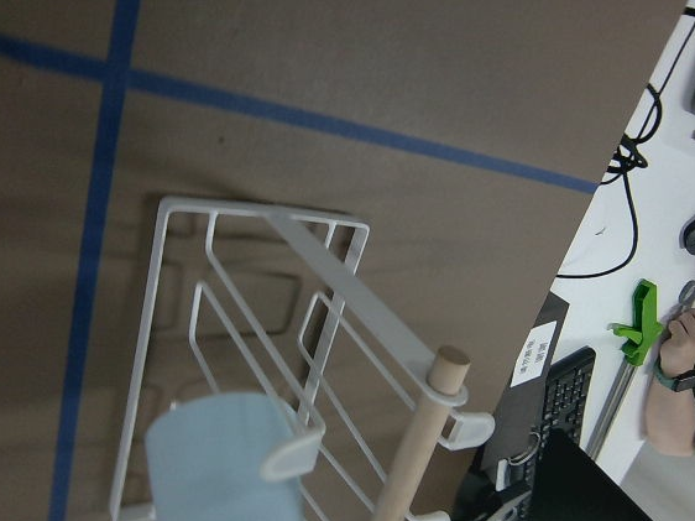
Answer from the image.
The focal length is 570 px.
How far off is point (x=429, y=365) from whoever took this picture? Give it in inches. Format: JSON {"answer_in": 9.0}
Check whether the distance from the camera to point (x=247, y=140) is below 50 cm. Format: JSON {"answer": true}
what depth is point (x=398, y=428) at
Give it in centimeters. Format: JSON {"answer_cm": 51.7}
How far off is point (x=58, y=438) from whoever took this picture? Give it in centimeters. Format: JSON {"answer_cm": 34.9}
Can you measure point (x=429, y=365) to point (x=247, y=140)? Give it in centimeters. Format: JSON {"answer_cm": 16.7}
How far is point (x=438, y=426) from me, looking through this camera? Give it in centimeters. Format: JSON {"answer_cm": 22.3}
